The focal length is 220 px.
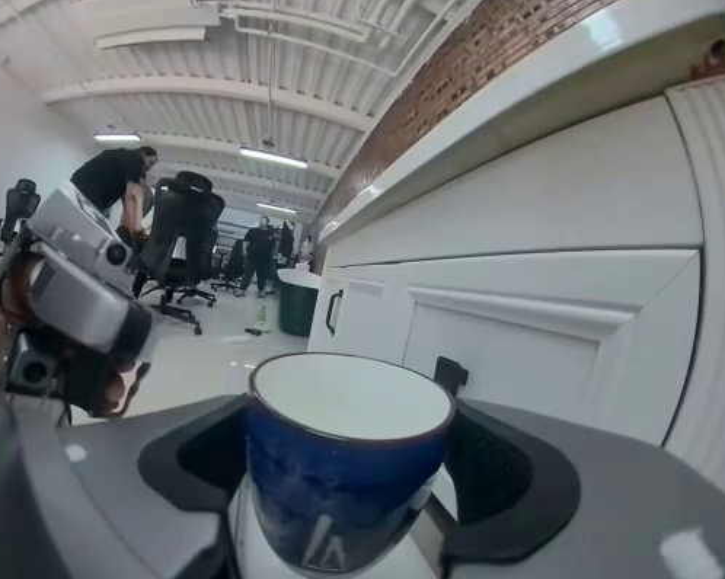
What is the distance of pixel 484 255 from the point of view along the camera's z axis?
18.8 centimetres

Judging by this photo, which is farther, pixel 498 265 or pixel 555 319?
pixel 498 265

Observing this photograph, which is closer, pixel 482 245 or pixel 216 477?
pixel 216 477

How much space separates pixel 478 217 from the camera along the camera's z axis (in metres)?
0.197

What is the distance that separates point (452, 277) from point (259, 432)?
0.209m

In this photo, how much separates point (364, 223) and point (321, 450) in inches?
18.62

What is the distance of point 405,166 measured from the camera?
10.67 inches

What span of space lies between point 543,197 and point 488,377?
0.483ft

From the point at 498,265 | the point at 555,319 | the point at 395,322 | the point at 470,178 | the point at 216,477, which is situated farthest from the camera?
the point at 395,322

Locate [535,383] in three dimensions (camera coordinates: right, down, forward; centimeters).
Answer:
(11.9, 6.3, 12.3)

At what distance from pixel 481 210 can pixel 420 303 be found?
0.406 feet

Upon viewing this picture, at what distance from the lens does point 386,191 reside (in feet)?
1.045

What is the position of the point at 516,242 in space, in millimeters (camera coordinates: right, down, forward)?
(123, -38, 156)

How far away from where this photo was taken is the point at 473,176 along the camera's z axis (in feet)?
0.675

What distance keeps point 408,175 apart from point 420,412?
0.901 feet

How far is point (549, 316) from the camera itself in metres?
0.124

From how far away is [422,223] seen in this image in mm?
284

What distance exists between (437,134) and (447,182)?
0.058 metres

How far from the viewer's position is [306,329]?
215.0cm

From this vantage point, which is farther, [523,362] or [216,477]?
[523,362]

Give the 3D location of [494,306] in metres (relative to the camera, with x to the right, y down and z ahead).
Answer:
(0.108, 0.013, 0.167)

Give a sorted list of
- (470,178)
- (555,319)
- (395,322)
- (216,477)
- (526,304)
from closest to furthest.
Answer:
(216,477) → (555,319) → (526,304) → (470,178) → (395,322)

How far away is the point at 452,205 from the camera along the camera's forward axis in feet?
0.769
